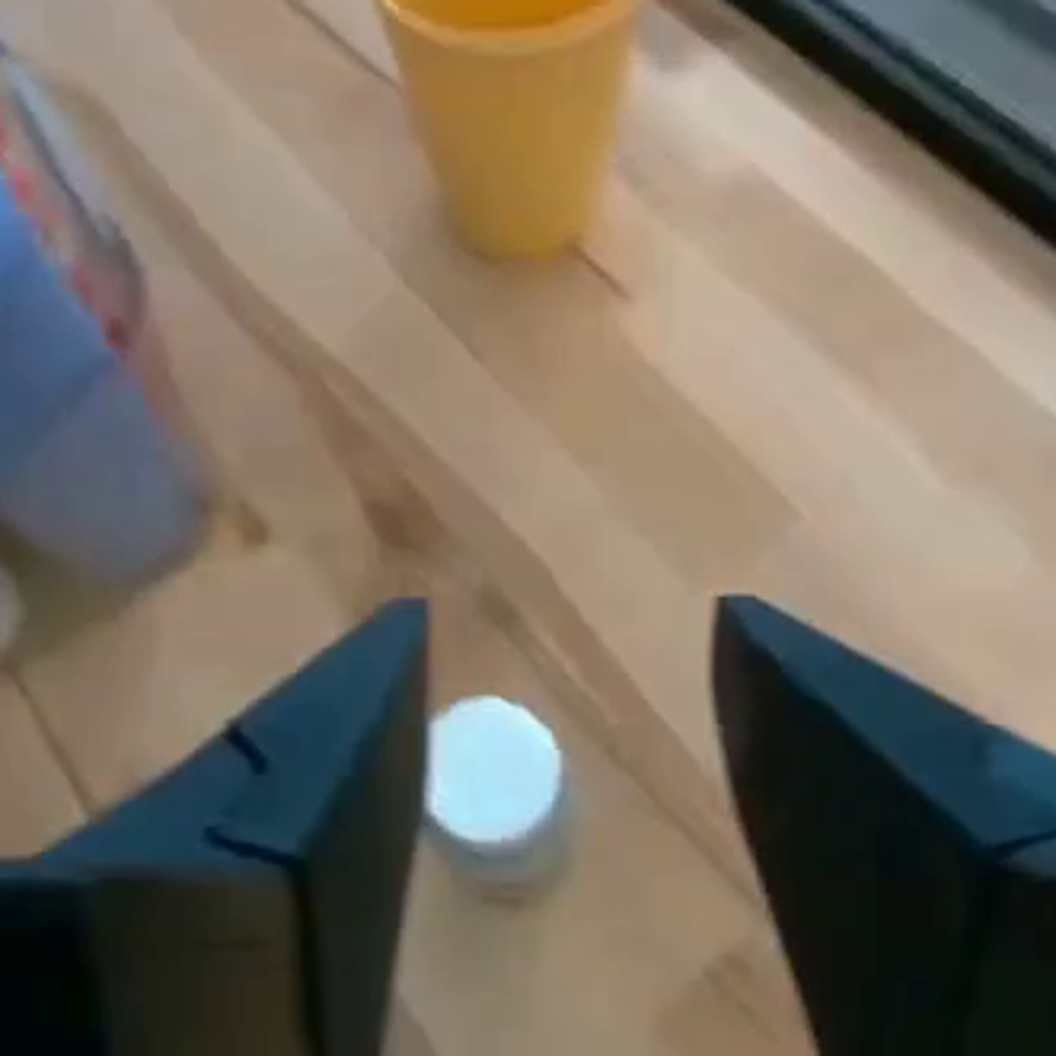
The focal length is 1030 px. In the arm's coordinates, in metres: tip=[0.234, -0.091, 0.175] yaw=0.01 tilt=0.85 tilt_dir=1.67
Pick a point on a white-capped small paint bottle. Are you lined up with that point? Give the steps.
White-capped small paint bottle: at (499, 786)
Where the gripper would land if it went straight down: (604, 875)
Gap right in the image: about -0.019 m
Gap up in the image: about 0.004 m
Image right, in the arm's axes = (cos(yaw), sin(yaw)) = (cos(0.01), sin(0.01)) = (1.000, 0.010)
Image up, in the arm's axes = (-sin(yaw), cos(yaw)) = (-0.010, 1.000)
Move = gap right * image right + gap up * image up = -0.019 * (1.000, 0.010) + 0.004 * (-0.010, 1.000) = (-0.019, 0.004) m
Goal = tip + move = (0.234, -0.091) + (-0.019, 0.004) = (0.215, -0.087) m
Distance to move = sqrt((-0.019)^2 + 0.004^2) = 0.019 m
Lined up (within 0.02 m)? 0.019 < 0.02, so yes
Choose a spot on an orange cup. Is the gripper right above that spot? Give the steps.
Orange cup: at (508, 65)
Where the gripper would land if it went straight down: (604, 875)
Gap right in the image: about -0.017 m
Gap up in the image: about 0.191 m
Image right, in the arm's axes = (cos(yaw), sin(yaw)) = (cos(0.01), sin(0.01)) = (1.000, 0.010)
Image up, in the arm's axes = (-sin(yaw), cos(yaw)) = (-0.010, 1.000)
Move = gap right * image right + gap up * image up = -0.017 * (1.000, 0.010) + 0.191 * (-0.010, 1.000) = (-0.019, 0.191) m
Goal = tip + move = (0.234, -0.091) + (-0.019, 0.191) = (0.215, 0.100) m
Distance to move = sqrt((-0.019)^2 + 0.191^2) = 0.192 m
Lined up (within 0.02 m)? 0.192 >= 0.02, so no
